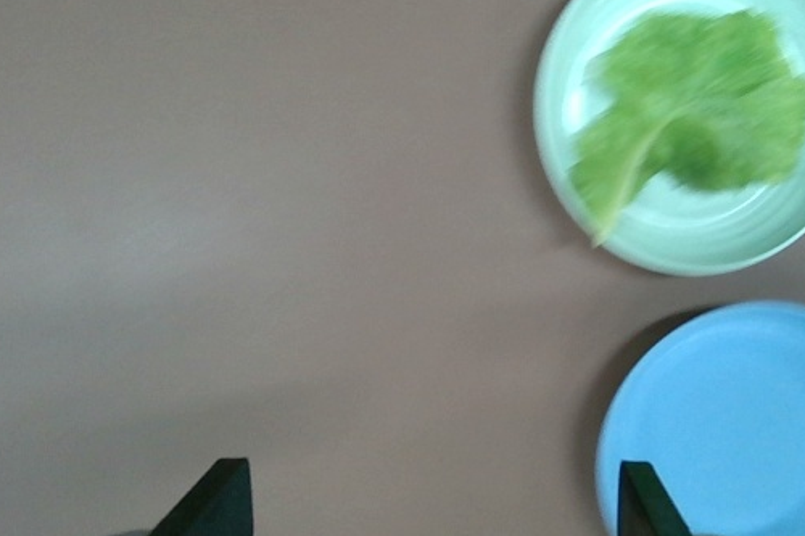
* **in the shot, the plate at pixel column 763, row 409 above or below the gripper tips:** above
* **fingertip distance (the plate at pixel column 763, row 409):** 31.2 cm
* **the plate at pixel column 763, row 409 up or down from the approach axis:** down
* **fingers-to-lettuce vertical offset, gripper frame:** 13.4 cm up
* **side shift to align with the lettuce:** 15.3 cm right
